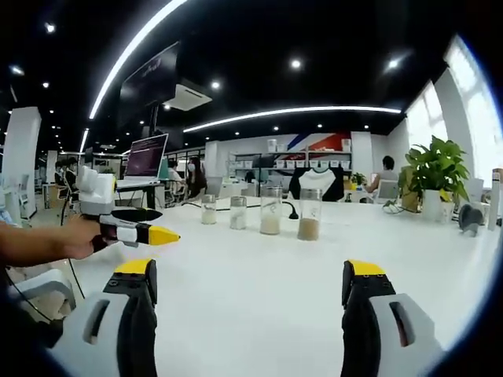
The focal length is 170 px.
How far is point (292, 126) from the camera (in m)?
5.279
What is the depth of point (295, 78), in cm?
268.0
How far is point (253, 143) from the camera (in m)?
5.731
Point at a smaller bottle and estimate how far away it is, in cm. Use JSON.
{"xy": [208, 202], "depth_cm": 47.2}
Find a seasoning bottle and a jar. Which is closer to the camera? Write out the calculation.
Seasoning bottle: pixel (238, 202), depth ≈ 43.8 cm
Jar: pixel (271, 196), depth ≈ 39.7 cm
Depths: 39.7 < 43.8
Closer to the camera: jar
